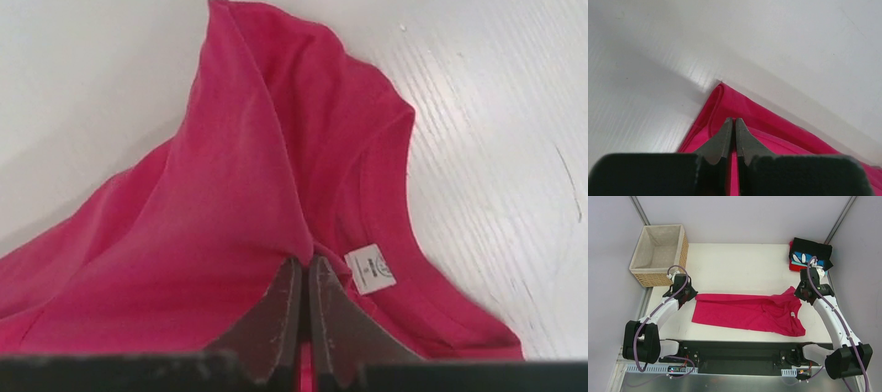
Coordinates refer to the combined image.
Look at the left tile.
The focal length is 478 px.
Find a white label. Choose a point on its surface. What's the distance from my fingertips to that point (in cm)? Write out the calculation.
Where the fingertips would meet: pixel (306, 264), depth: about 14.9 cm
White label: pixel (371, 267), depth: about 27.7 cm
Ahead = object depth - fingertip depth = 27.7 - 14.9 = 12.8 cm
Right of the fingertips: about 3.7 cm
Down from the fingertips: about 1.7 cm
Total distance = sqrt(ahead^2 + right^2 + down^2) = sqrt(12.8^2 + 3.7^2 + 1.7^2) = 13.4 cm
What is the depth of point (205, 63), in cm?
24.4
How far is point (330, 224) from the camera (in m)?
0.275
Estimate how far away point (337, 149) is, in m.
0.268
